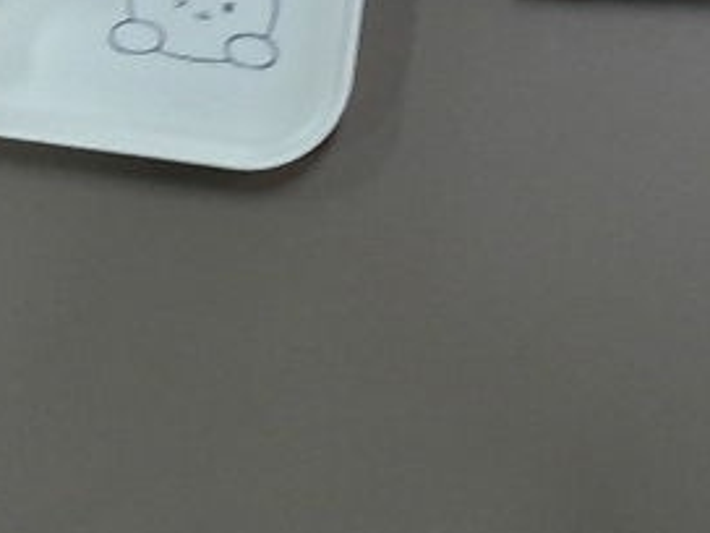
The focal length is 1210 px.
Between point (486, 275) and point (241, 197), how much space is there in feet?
0.294

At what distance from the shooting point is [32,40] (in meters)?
0.433

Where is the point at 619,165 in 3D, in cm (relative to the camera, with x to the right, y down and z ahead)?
(8.9, -3.4, 40.0)

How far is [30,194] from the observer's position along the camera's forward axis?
435 mm

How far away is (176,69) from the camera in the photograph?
0.424 metres

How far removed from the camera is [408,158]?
0.412 m

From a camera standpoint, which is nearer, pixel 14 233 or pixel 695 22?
pixel 695 22

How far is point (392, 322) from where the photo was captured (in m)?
0.412

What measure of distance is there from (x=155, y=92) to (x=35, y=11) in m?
0.053

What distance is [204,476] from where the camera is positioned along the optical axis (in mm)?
423

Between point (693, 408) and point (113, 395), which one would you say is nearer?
point (693, 408)

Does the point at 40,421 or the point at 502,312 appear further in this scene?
the point at 40,421

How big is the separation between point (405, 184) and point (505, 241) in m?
0.039

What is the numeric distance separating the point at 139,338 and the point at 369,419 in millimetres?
86

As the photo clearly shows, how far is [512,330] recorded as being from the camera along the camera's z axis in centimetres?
40.5

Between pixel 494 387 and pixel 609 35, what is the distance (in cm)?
12.5

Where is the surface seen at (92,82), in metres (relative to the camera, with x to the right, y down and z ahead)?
(-0.092, -0.065, 0.430)

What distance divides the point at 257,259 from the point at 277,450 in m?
0.066

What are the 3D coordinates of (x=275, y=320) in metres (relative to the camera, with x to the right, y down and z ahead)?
(-0.027, 0.018, 0.419)

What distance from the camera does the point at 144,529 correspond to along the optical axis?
427mm

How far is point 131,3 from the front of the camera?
0.427 m
